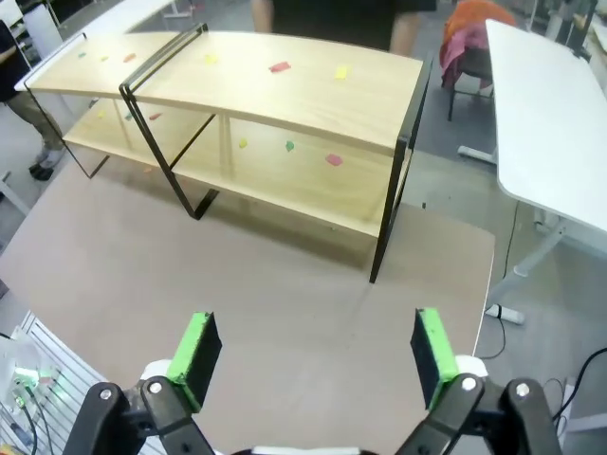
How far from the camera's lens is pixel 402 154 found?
0.353 m

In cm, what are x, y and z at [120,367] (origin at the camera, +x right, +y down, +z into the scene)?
(-35.5, 26.0, 56.6)

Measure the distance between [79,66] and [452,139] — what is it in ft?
6.290

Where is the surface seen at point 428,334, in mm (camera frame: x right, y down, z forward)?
(44, 35, 112)

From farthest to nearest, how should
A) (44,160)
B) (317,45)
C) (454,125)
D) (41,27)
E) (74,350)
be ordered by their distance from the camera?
(41,27), (44,160), (454,125), (74,350), (317,45)

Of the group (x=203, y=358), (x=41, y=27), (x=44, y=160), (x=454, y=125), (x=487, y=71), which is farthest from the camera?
(x=41, y=27)

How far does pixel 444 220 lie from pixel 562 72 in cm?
107.1

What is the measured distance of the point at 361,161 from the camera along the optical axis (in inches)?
22.57

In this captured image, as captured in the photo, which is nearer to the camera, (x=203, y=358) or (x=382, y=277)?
(x=203, y=358)

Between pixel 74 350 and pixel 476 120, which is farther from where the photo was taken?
pixel 476 120

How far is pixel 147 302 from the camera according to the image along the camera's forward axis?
2.085 ft

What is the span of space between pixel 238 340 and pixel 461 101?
2195 mm

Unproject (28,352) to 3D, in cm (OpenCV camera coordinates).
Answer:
(-74.9, 32.2, 67.6)

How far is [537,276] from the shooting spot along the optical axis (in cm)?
139.4

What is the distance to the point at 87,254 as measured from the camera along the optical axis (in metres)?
0.706

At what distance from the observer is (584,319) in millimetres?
1239

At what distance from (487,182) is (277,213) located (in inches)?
57.65

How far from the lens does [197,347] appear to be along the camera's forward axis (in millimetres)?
113

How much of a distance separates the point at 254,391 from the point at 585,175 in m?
0.993

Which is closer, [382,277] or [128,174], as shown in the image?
[382,277]

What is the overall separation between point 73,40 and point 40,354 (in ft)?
2.749

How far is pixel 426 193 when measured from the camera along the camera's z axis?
5.476 ft

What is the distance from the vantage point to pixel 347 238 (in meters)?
0.681
